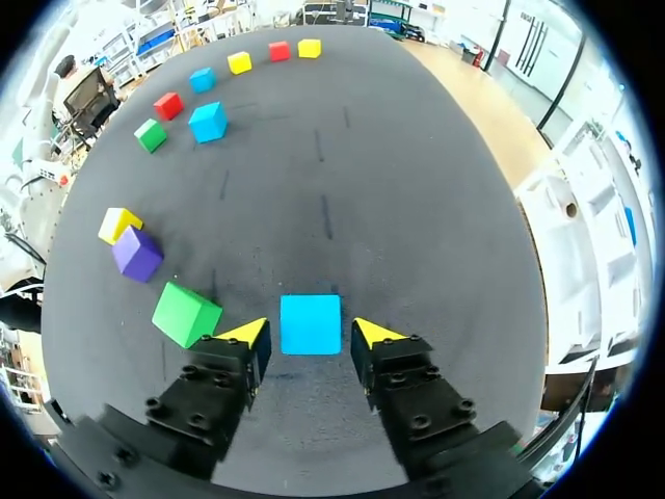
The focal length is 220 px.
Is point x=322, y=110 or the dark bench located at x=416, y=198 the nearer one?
The dark bench located at x=416, y=198

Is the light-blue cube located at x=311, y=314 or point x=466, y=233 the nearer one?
The light-blue cube located at x=311, y=314

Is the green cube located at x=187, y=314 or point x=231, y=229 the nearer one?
The green cube located at x=187, y=314

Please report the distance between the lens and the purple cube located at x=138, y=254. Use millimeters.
Around 119 millimeters

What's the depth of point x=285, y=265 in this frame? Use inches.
Around 5.7 inches

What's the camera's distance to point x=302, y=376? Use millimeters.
Around 117 millimeters

